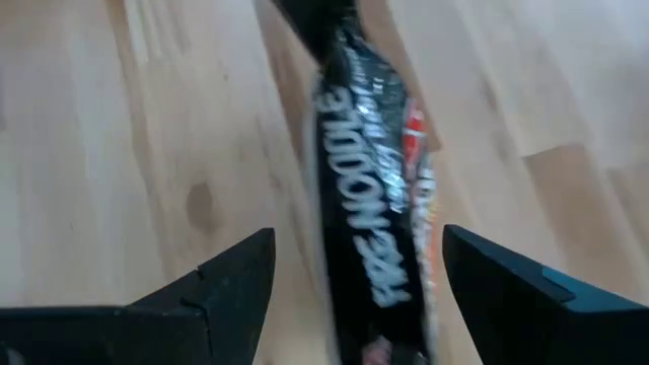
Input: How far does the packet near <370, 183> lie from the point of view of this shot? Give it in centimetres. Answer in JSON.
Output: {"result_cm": 8.8}
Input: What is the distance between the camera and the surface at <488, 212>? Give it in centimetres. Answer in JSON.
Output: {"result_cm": 19.6}
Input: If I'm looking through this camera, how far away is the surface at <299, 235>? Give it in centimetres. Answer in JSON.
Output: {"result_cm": 19.8}
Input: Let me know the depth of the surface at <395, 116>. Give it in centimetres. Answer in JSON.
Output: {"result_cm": 9.2}
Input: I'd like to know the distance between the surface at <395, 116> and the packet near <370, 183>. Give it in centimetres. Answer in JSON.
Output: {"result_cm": 2.0}
